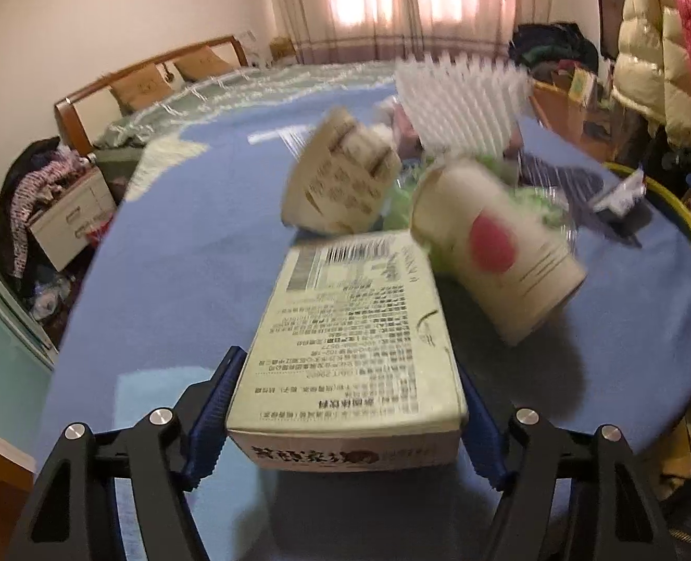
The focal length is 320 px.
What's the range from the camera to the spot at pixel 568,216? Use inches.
I'd estimate 7.8 inches.
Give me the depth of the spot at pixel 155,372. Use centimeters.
I'd estimate 16.2 centimeters.
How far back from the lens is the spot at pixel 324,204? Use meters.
The depth is 0.187 meters.
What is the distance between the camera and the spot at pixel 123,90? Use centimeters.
Somewhere near 158.3 centimeters.
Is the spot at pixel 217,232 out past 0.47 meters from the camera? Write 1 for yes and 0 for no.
0
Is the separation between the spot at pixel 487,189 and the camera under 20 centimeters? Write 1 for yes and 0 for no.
1
